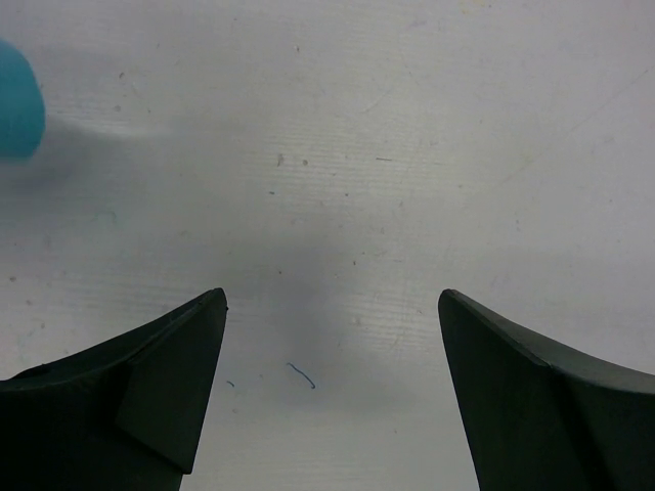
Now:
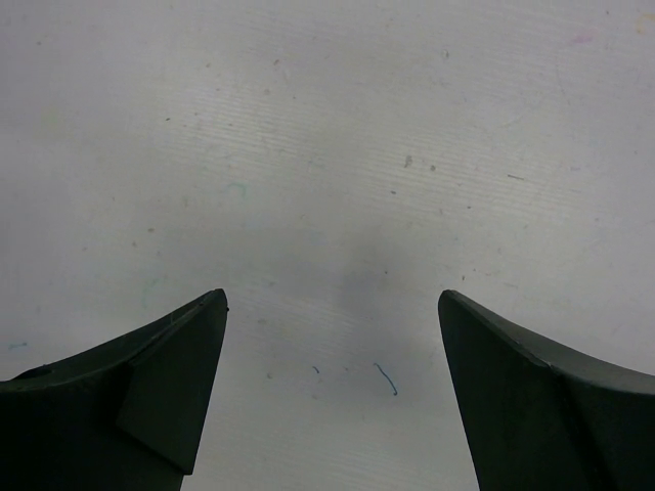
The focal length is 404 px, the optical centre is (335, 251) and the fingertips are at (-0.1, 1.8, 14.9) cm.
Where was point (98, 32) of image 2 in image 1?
out of view
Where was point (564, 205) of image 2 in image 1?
[431, 178]
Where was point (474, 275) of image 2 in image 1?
[364, 258]
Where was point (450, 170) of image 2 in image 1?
[322, 162]
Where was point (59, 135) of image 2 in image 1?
out of view
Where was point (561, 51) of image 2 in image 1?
[401, 36]
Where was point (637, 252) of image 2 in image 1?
[498, 209]
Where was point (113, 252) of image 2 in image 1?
out of view
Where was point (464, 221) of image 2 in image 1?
[344, 208]
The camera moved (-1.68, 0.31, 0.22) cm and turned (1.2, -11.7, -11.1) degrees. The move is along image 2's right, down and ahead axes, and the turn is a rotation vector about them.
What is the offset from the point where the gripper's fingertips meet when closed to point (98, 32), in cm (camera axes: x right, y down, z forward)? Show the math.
Same point in image 1: out of view, so can't triangulate
Depth ≈ 26.0 cm
Right of the camera ≈ -15.5 cm
Down from the camera ≈ -14.4 cm
Offset = (right, down, depth) − fingertips = (-15.5, -14.4, 26.0) − (-0.1, 1.8, 14.9) = (-15.4, -16.2, 11.1) cm
Is that point where the fingertips would close? no
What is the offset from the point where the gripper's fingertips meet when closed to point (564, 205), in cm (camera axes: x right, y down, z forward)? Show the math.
Same point in image 1: (431, 178)
Lens distortion: small, but the point shifts too little to triangulate reliably
Depth ≈ 23.3 cm
Right of the camera = (x − centre x) × depth ÷ focal length = (564 − 335) × 23.3 ÷ 404 = 13.2 cm
Down from the camera = (y − centre y) × depth ÷ focal length = (205 − 251) × 23.3 ÷ 404 = -2.7 cm
Offset = (right, down, depth) − fingertips = (13.2, -2.7, 23.3) − (-0.1, 1.8, 14.9) = (13.3, -4.5, 8.4) cm
Is that point where the fingertips would close? no
